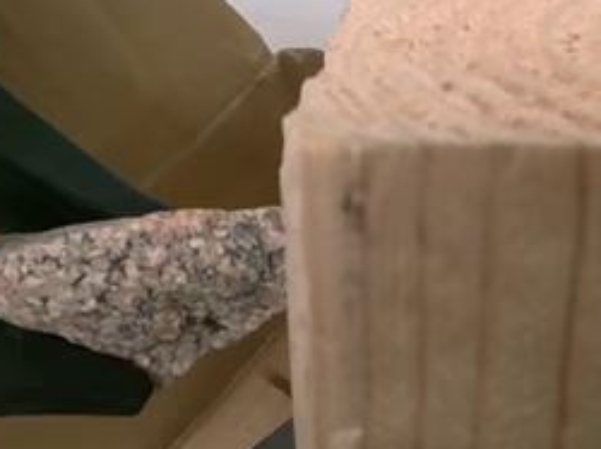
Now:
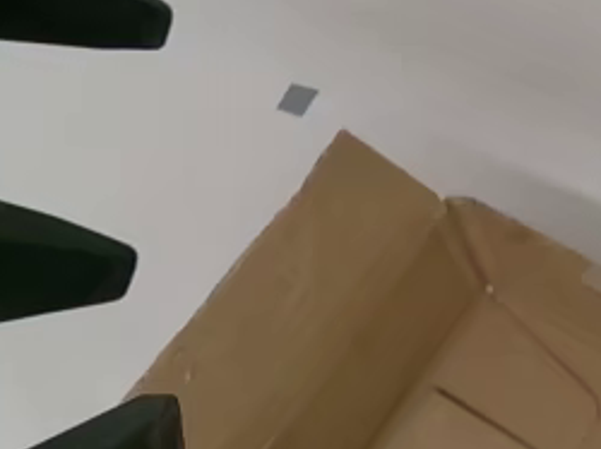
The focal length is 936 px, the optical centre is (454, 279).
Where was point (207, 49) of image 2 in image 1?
out of view
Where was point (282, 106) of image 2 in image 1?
hidden
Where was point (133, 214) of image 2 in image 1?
out of view
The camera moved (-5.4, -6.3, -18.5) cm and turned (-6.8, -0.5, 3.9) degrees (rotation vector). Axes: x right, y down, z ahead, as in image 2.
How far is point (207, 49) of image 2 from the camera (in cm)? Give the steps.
In image 1: out of view, so can't triangulate
Depth ≈ 70.6 cm
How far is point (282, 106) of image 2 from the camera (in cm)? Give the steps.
In image 1: hidden, so can't triangulate
Depth ≈ 66.4 cm
